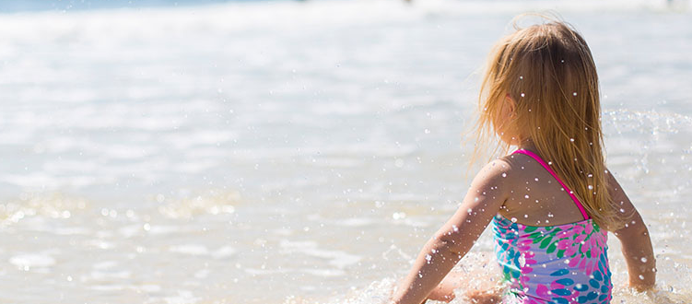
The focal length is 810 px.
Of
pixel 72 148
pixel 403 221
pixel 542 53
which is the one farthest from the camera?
pixel 72 148

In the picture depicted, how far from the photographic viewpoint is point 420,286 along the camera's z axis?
8.38ft

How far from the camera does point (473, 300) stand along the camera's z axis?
2.81 metres

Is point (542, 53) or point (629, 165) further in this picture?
point (629, 165)

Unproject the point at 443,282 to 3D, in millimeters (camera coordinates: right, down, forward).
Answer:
(350, 467, 2894)

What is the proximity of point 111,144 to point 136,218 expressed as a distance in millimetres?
2226

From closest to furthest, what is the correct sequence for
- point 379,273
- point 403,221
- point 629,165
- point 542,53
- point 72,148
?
point 542,53 → point 379,273 → point 403,221 → point 629,165 → point 72,148

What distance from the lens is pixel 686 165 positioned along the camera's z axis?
5.09 metres

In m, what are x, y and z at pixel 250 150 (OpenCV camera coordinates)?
(-0.73, -0.01, 6.22)

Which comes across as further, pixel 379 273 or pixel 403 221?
pixel 403 221

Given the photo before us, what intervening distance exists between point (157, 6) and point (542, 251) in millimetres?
40528

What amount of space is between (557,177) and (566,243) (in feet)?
0.69

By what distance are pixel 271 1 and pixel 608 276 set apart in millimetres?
42840

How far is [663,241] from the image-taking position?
3.76 meters

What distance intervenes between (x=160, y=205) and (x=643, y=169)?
9.77 feet

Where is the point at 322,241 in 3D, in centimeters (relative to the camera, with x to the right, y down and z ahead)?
(-12, 45, 411)

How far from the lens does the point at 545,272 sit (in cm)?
253

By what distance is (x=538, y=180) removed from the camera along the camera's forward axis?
2.46 meters

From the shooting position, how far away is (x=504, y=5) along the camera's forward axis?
116 feet

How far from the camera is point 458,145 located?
6.06 m

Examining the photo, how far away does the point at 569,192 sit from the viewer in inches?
97.7

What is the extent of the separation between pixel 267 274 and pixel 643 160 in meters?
2.84

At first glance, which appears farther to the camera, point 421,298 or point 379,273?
point 379,273
